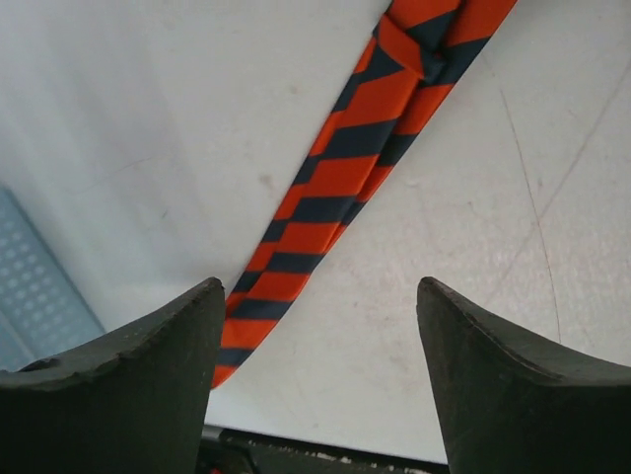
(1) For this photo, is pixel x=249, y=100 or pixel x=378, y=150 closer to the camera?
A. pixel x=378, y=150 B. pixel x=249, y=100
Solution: A.
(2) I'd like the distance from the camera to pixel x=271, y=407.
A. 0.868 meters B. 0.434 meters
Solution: B.
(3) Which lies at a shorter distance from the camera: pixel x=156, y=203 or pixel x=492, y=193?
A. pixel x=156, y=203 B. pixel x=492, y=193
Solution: B.
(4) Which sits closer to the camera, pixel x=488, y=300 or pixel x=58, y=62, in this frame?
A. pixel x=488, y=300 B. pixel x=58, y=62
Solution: A.
